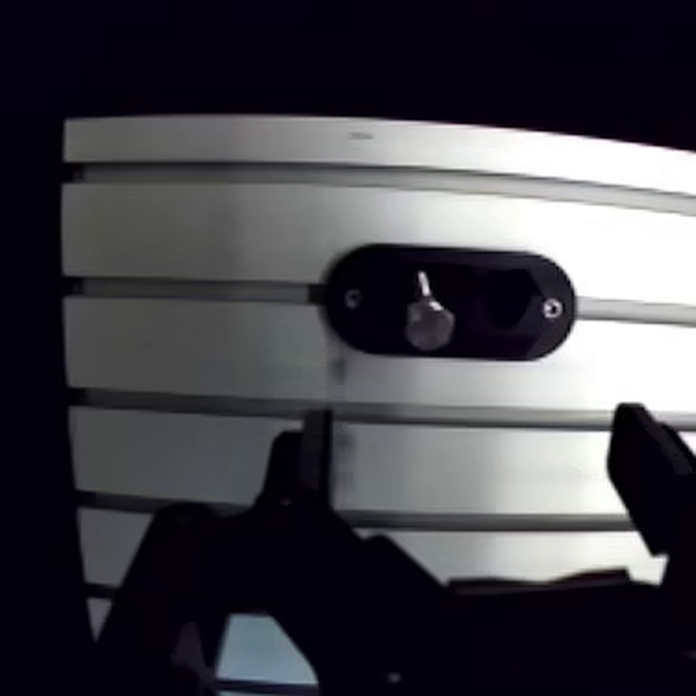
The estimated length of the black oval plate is 104 mm.
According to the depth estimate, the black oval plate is 285 mm from the camera.
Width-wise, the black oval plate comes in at 43 mm.
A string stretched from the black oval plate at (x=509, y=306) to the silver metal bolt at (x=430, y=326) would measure 55 mm.
